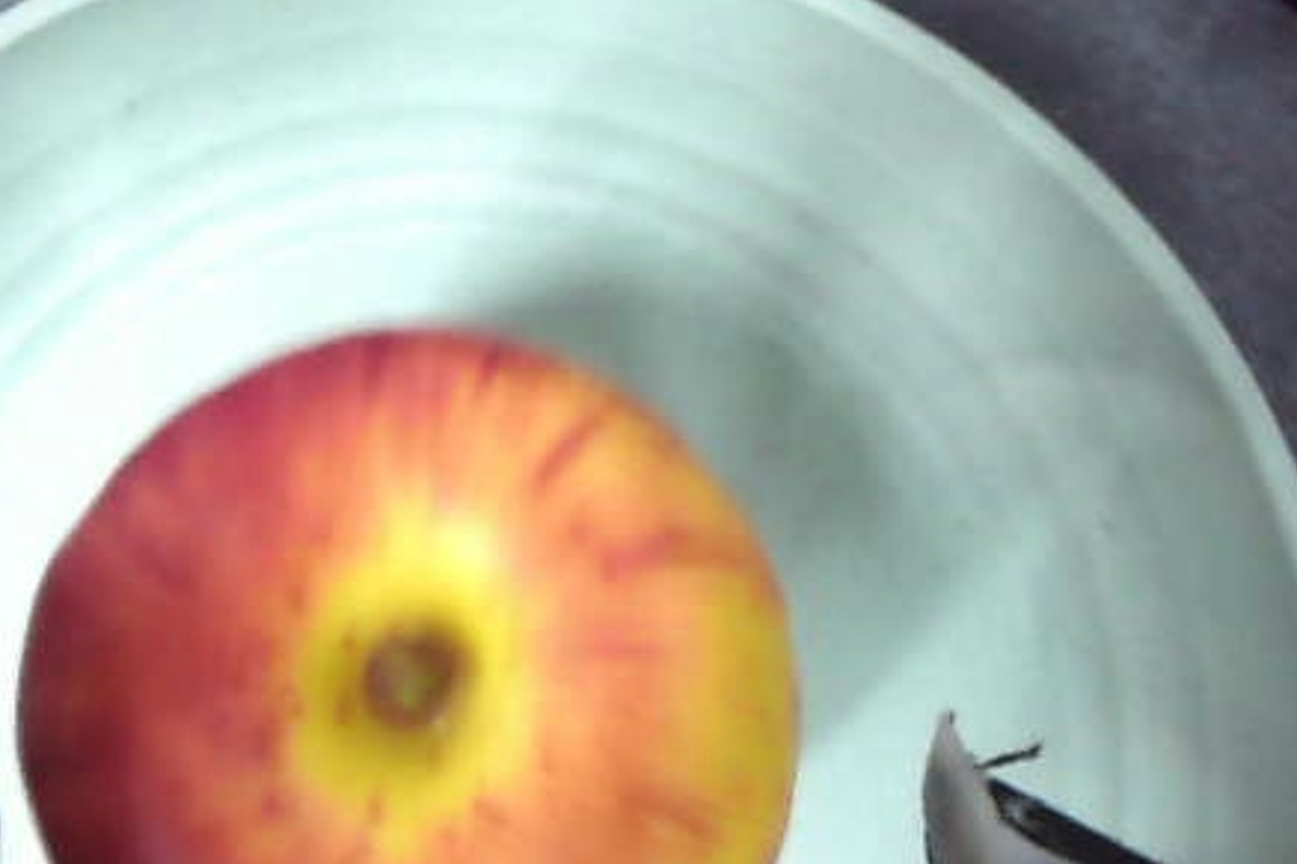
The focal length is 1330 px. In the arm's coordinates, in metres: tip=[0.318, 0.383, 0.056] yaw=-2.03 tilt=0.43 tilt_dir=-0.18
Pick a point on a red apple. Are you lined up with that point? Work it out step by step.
Red apple: at (408, 717)
Going straight down, the gripper lands at: (473, 788)
Offset right in the image ≈ -0.003 m
Offset up in the image ≈ 0.010 m
Image right, in the arm's axes = (cos(yaw), sin(yaw)) = (cos(-2.03), sin(-2.03)) = (-0.443, -0.896)
Image up, in the arm's axes = (-sin(yaw), cos(yaw)) = (0.896, -0.443)
Move = offset right × image right + offset up × image up = -0.003 × (-0.443, -0.896) + 0.010 × (0.896, -0.443) = (0.010, -0.002) m
Goal = tip + move = (0.318, 0.383) + (0.010, -0.002) = (0.328, 0.381) m
Distance to move = √(0.010² + (-0.002)²) = 0.010 m
Lined up (within 0.02 m)? 0.010 < 0.02, so yes
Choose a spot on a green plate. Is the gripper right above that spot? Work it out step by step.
Green plate: at (396, 120)
Going straight down, the gripper lands at: (473, 788)
Offset right in the image ≈ -0.014 m
Offset up in the image ≈ 0.079 m
Image right, in the arm's axes = (cos(yaw), sin(yaw)) = (cos(-2.03), sin(-2.03)) = (-0.443, -0.896)
Image up, in the arm's axes = (-sin(yaw), cos(yaw)) = (0.896, -0.443)
Move = offset right × image right + offset up × image up = -0.014 × (-0.443, -0.896) + 0.079 × (0.896, -0.443) = (0.077, -0.022) m
Goal = tip + move = (0.318, 0.383) + (0.077, -0.022) = (0.395, 0.361) m
Distance to move = √(0.077² + (-0.022)²) = 0.080 m
Lined up (within 0.02 m)? 0.080 ≥ 0.02, so no
